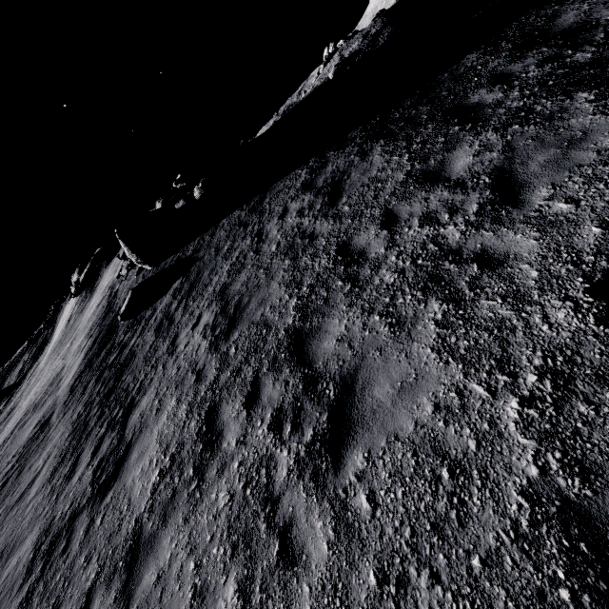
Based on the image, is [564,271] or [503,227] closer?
[564,271]

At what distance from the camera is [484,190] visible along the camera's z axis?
4719 mm

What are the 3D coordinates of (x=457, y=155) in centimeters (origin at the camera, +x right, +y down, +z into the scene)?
(288, -281, 574)

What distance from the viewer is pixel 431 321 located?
12.9 ft

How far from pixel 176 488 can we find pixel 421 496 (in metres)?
4.10

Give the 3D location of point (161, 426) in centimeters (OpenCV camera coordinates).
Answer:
(-307, 262, 652)

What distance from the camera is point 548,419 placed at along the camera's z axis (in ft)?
8.42

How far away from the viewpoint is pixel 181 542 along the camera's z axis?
4305 mm

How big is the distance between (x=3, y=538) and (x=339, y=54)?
3120 cm

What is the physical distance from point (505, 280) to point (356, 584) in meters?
3.49

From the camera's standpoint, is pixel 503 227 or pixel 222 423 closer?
pixel 503 227

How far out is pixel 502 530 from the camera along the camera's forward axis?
2.33 metres

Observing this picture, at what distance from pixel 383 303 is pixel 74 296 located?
101 ft

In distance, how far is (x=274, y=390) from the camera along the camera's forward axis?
5.03 metres

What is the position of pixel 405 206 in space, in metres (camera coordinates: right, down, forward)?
(1.93, -1.88, 5.81)

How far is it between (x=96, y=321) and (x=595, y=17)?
21452mm

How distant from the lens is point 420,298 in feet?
14.0

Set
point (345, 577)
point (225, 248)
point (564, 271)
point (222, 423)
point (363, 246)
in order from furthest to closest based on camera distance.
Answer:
point (225, 248) > point (363, 246) > point (222, 423) > point (564, 271) > point (345, 577)

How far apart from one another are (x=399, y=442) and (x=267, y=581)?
2005 mm

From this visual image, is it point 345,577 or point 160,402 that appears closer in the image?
point 345,577

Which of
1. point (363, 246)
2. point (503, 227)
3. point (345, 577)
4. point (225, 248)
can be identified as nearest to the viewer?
point (345, 577)

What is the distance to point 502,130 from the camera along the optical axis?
5.32 m

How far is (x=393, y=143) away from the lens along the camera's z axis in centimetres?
753
